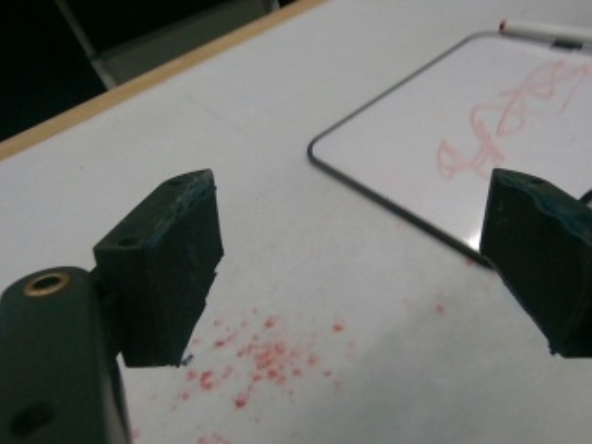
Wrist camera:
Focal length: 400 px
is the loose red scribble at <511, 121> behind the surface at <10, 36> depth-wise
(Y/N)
N

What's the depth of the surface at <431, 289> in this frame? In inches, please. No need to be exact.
about 7 in

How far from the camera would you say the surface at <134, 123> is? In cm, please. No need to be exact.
about 39 cm

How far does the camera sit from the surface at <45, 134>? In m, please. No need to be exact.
about 0.42 m

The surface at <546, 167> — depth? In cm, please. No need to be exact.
about 21 cm

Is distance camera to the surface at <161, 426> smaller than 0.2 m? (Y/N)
Y

